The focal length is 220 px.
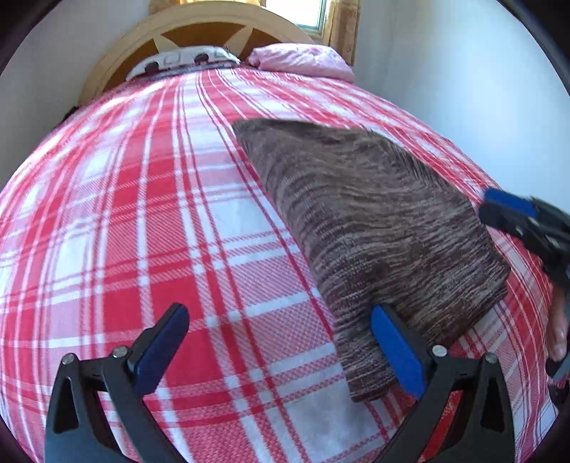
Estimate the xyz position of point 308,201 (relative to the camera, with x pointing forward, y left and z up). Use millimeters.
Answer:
(147, -20, 28)

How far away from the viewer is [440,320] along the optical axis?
0.105 metres

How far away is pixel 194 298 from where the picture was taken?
0.430ft

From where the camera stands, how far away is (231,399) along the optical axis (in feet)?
0.309

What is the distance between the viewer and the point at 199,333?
0.383 ft

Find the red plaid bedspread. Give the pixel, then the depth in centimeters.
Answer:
(143, 214), 17.1 centimeters

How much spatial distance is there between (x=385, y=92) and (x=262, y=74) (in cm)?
154.4

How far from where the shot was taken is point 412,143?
386mm

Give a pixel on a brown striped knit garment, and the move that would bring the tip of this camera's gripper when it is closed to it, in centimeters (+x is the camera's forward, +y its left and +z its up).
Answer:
[374,228], offset (0.7, -6.5, 4.4)

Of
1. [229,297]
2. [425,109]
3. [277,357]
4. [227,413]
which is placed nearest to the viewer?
[227,413]

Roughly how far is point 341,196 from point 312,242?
43 mm

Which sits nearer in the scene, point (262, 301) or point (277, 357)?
point (277, 357)

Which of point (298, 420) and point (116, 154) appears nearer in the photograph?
point (298, 420)

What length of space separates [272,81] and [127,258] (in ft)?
2.523

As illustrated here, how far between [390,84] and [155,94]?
1.998 m

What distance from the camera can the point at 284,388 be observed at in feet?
0.333

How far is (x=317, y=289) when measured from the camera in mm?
145

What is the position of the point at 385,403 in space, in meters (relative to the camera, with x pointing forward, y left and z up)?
(0.094, -0.065, -0.098)

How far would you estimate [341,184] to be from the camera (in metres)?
0.160
